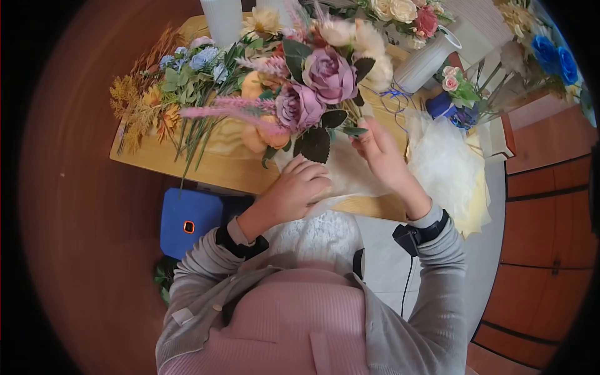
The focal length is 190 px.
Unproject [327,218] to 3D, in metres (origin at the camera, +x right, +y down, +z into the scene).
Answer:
(0.042, 0.080, 0.525)

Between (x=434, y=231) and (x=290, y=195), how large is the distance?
0.25m

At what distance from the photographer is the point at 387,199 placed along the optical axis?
403 millimetres

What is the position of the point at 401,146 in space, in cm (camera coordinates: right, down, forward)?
(21.9, -10.5, 42.8)

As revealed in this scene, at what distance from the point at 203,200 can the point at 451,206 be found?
0.79 metres

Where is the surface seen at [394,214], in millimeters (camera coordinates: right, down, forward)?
(189, 59, 409)

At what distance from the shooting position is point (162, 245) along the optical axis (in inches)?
22.37

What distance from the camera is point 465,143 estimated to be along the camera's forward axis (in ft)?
1.45

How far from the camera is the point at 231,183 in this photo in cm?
36.7

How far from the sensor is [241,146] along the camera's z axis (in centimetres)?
37.0

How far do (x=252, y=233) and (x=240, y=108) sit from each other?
22.3cm

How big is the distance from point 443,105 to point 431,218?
0.37 metres

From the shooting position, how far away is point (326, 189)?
1.277 feet

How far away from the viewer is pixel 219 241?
299 mm

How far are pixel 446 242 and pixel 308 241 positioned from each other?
311mm

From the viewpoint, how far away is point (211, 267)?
293 millimetres

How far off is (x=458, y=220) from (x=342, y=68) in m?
0.54

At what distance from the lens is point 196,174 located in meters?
0.36
